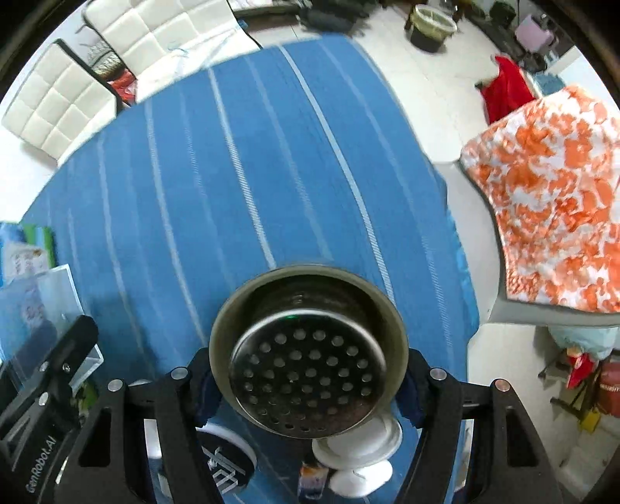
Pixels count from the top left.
closer to camera: pixel (305, 400) or pixel (115, 238)?
=> Pixel (305, 400).
Let me check the distance from pixel (115, 238) to pixel (238, 197). Answer in cm. No need to be exact.
=> 11 centimetres.
Find the real distance, not the image one, between pixel (281, 149) and pixel (305, 196). Answer in cm. No need to be exact.
=> 3 centimetres.
I need to know: is pixel (305, 196) over 5 centimetres from the camera? (yes/no)
=> Yes.
Can you tell how far pixel (166, 129) is from the camera, in cm? No need to be exact.
=> 13 centimetres.
Depth reading at pixel (231, 203), in cm? No need to be exact.
=> 13 centimetres.
How much distance separates the camera from pixel (238, 197), in cm? No need to be exact.
=> 13 centimetres.
